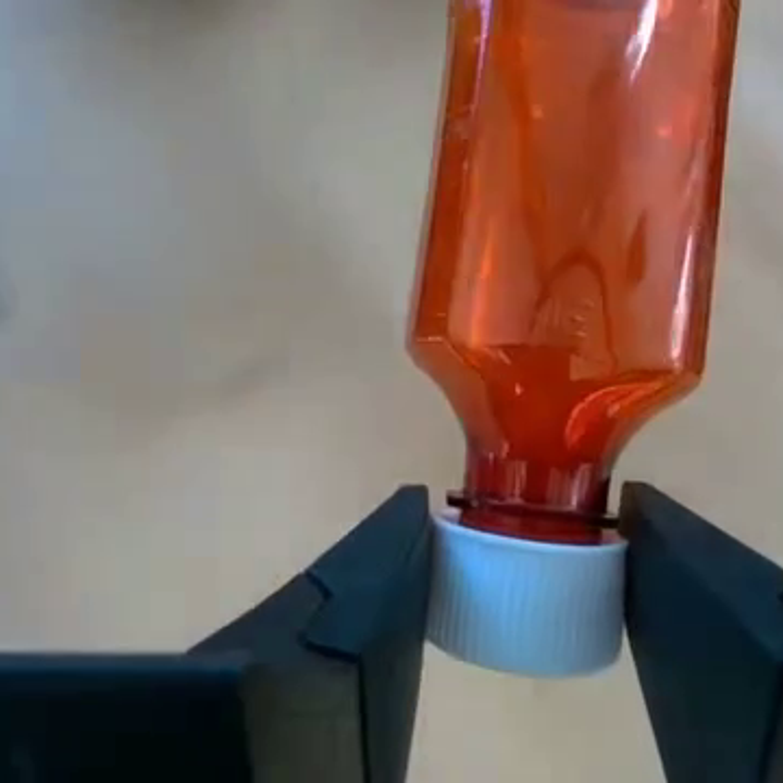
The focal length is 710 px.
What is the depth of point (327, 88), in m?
0.231
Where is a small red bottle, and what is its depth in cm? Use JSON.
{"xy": [570, 225], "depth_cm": 8.9}
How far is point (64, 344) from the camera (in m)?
0.226
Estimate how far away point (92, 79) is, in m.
0.234
